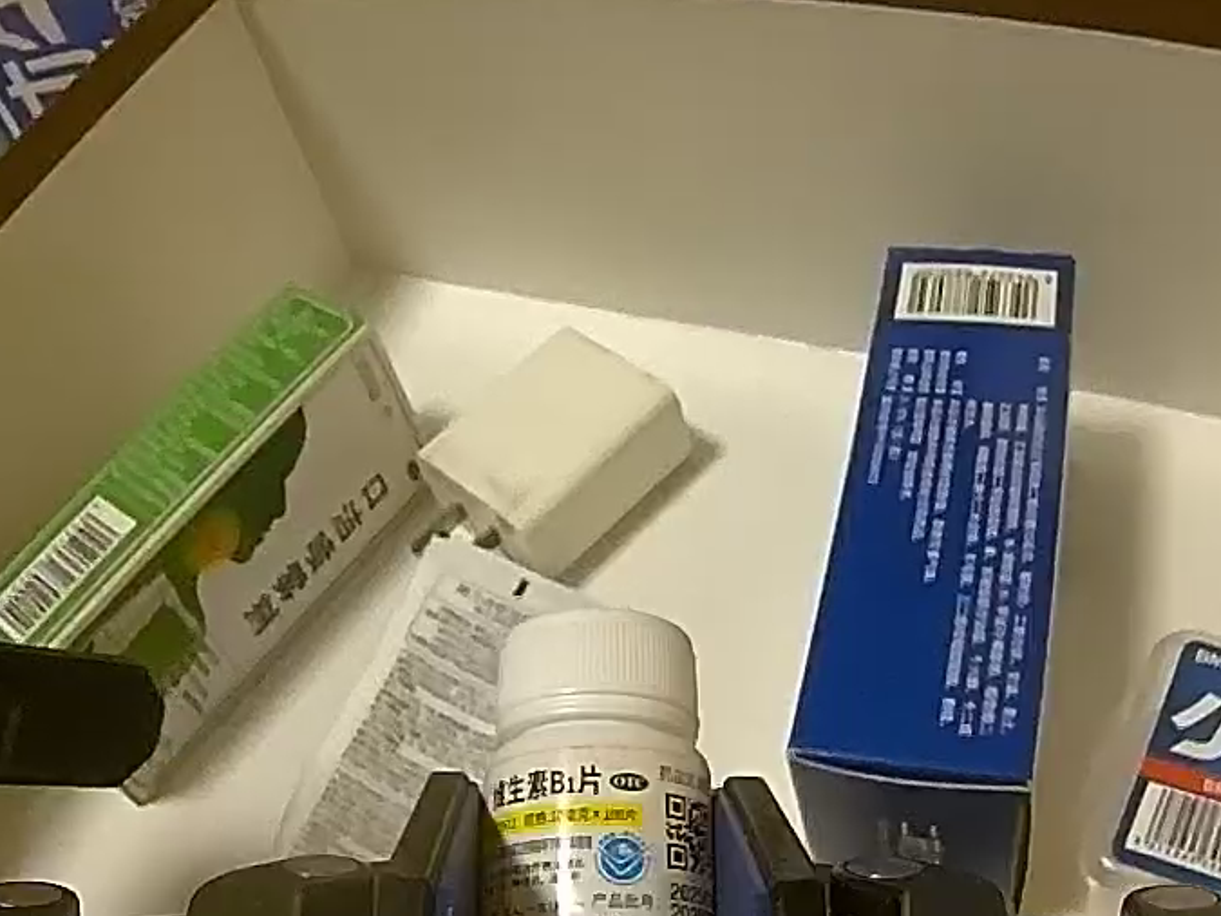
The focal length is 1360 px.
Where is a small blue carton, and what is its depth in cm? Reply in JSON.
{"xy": [916, 732], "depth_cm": 20.4}
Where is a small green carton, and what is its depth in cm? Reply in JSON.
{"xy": [272, 469], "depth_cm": 29.9}
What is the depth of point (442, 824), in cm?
12.4
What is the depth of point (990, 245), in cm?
29.4
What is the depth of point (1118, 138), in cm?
25.5
